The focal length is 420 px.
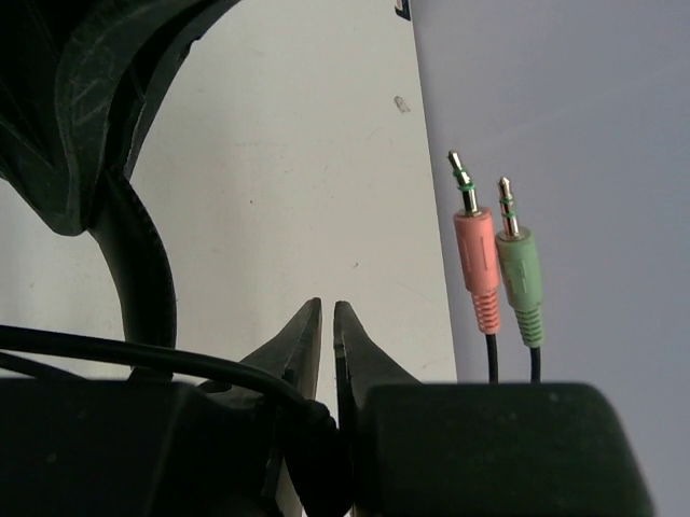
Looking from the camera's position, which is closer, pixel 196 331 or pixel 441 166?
pixel 196 331

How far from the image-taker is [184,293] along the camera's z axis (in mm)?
394

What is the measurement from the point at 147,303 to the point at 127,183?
42mm

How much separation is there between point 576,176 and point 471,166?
0.488 feet

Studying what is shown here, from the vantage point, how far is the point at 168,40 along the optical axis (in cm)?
11.1

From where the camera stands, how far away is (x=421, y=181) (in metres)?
0.628

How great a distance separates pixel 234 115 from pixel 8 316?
27.8 cm

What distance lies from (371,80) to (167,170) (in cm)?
33.0

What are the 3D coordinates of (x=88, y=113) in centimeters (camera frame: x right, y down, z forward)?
(-6.6, -3.9, 10.8)

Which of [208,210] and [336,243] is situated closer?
[208,210]

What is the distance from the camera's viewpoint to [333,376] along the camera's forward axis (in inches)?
3.28

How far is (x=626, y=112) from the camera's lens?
45.4 centimetres

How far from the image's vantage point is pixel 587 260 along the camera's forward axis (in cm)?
48.7

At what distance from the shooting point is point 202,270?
1.336 ft

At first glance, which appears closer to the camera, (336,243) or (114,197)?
(114,197)

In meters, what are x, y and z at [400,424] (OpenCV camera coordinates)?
(0.004, 0.012, 0.033)

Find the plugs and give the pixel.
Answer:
(496, 259)

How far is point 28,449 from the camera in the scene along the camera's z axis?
3.2 centimetres
